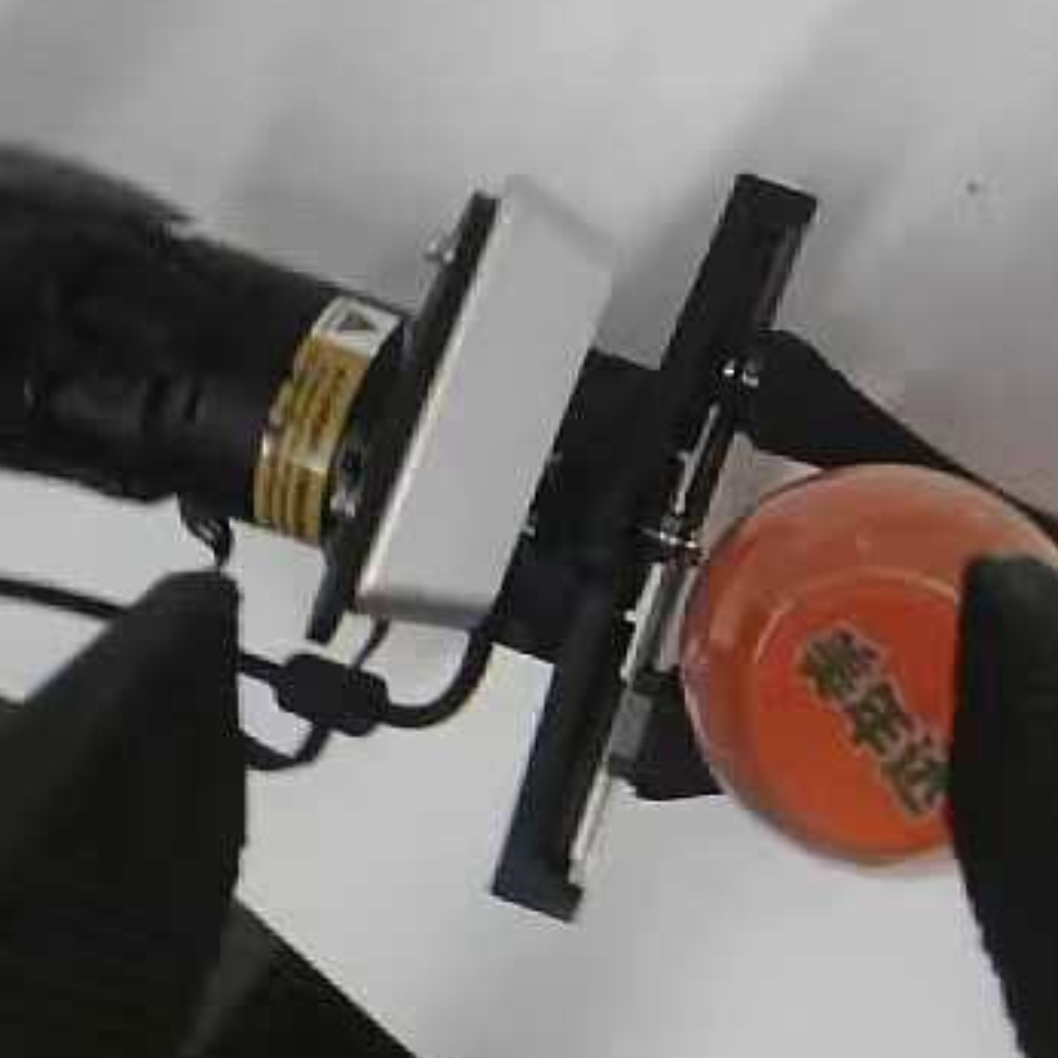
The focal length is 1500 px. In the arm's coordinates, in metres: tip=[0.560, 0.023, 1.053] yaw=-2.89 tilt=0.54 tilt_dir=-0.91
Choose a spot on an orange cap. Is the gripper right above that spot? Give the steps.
Orange cap: pixel (817, 665)
Where the gripper would land: (741, 582)
Offset right in the picture ≈ 0.014 m
Offset up in the picture ≈ -0.006 m
Picture right, in the arm's axes = (cos(yaw), sin(yaw)) = (cos(-2.89), sin(-2.89)) = (-0.969, -0.249)
Picture up, in the arm's axes = (-sin(yaw), cos(yaw)) = (0.249, -0.969)
Move = offset right × picture right + offset up × picture up = 0.014 × (-0.969, -0.249) + (-0.006) × (0.249, -0.969) = (-0.015, 0.002) m
New position = tip + move = (0.560, 0.023) + (-0.015, 0.002) = (0.545, 0.025) m
Length of the move = √((-0.015)² + 0.002²) = 0.015 m
Lined up (within 0.02 m)? 0.015 < 0.02, so yes
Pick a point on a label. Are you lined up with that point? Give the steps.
Label: pixel (350, 334)
Where the gripper would land: (741, 582)
Offset right in the picture ≈ -0.092 m
Offset up in the picture ≈ 0.043 m
Picture right, in the arm's axes = (cos(yaw), sin(yaw)) = (cos(-2.89), sin(-2.89)) = (-0.969, -0.249)
Picture up, in the arm's axes = (-sin(yaw), cos(yaw)) = (0.249, -0.969)
Move = offset right × picture right + offset up × picture up = -0.092 × (-0.969, -0.249) + 0.043 × (0.249, -0.969) = (0.100, -0.019) m
New position = tip + move = (0.560, 0.023) + (0.100, -0.019) = (0.660, 0.004) m
Length of the move = √(0.100² + (-0.019)²) = 0.102 m
Lined up (within 0.02 m)? 0.102 ≥ 0.02, so no
